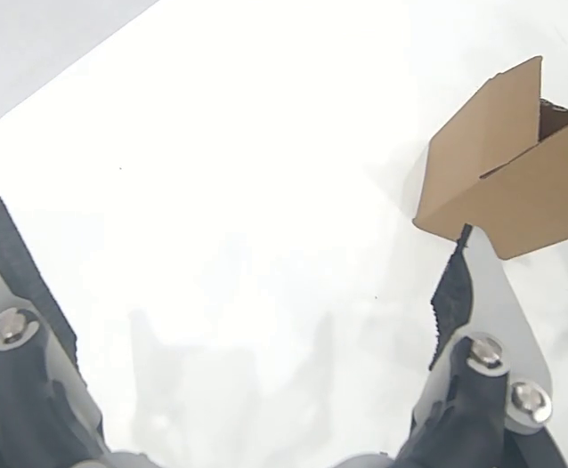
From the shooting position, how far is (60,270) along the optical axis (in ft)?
0.833

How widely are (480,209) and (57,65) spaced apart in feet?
3.429

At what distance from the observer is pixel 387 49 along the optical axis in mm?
376

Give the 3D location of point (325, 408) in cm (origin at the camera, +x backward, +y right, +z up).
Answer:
(-26.7, 2.5, -10.7)

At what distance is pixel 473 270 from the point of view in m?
0.107

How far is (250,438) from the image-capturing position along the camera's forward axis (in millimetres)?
252

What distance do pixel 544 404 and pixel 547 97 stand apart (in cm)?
40.3

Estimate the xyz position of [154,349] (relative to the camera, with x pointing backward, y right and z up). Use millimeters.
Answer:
(-255, -78, -70)

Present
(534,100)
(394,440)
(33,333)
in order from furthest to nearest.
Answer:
(394,440) → (534,100) → (33,333)

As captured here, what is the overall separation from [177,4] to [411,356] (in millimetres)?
327

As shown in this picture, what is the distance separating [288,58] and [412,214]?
16.2cm

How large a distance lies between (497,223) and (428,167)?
0.071m

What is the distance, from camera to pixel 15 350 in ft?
0.248

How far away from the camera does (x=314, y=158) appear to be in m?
0.324

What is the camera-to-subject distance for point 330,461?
0.849ft

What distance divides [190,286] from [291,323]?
6.9cm

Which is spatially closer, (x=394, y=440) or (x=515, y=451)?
(x=515, y=451)

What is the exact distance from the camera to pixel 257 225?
29.6 centimetres

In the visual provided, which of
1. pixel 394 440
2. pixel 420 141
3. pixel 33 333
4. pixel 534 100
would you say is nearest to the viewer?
pixel 33 333

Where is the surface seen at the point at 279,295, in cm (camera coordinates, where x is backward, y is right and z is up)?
(-28.3, -0.4, -4.0)

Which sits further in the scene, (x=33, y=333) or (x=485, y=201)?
(x=485, y=201)

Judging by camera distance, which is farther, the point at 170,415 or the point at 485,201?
the point at 485,201

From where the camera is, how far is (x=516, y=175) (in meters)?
0.245
